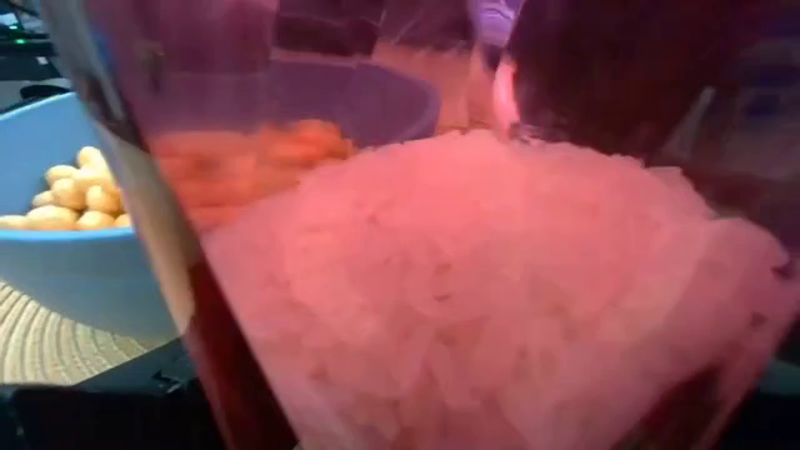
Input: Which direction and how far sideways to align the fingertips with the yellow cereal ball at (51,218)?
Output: Left: 12.3 centimeters.
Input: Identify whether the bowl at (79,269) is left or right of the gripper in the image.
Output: Left.
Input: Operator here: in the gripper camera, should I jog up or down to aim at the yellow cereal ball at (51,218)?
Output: Up.
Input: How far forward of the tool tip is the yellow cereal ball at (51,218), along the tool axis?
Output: Roughly 2.8 centimeters.
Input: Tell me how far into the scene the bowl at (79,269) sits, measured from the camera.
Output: Roughly 9.4 centimeters.
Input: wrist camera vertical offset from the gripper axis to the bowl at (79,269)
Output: Up: 1.4 centimeters.
